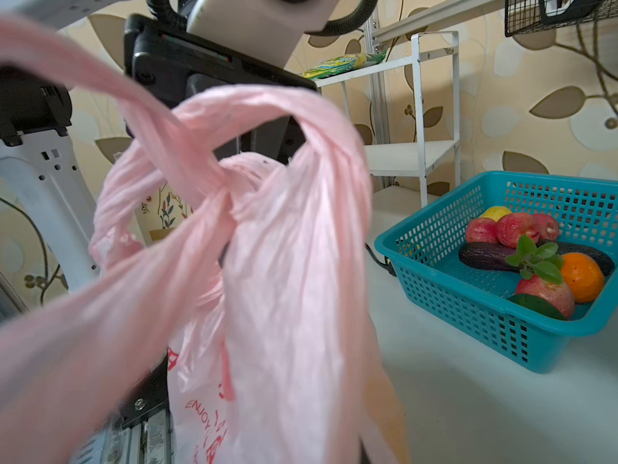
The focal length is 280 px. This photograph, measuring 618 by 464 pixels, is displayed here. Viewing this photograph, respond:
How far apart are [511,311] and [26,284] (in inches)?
35.03

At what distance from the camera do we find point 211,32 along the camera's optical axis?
0.13 metres

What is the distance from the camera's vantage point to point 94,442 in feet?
1.23

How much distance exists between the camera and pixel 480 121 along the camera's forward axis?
0.62m

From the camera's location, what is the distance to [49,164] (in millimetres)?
307

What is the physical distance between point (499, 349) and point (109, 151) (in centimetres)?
78.5

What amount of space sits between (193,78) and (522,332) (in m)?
0.35

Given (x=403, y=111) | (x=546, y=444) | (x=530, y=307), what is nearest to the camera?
(x=546, y=444)

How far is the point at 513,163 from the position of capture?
58.4 centimetres

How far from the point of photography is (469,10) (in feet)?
1.78

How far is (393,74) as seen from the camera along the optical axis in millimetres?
789

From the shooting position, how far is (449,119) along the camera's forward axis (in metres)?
0.68

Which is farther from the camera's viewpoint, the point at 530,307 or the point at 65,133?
the point at 65,133

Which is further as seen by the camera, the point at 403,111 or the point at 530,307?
the point at 403,111

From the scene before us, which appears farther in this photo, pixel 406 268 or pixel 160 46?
pixel 406 268

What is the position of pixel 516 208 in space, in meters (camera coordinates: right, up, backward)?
(0.406, 0.043, -0.522)

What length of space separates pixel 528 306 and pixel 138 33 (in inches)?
15.67

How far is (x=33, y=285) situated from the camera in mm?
641

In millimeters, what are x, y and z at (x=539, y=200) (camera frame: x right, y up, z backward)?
(425, 54, -489)

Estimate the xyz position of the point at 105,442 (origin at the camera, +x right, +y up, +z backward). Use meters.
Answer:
(-0.253, -0.246, -0.368)

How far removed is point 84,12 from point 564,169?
0.73m

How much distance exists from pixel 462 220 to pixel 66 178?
23.69 inches

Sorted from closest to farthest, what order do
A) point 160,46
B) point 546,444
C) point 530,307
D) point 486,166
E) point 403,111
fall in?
point 160,46, point 546,444, point 530,307, point 486,166, point 403,111
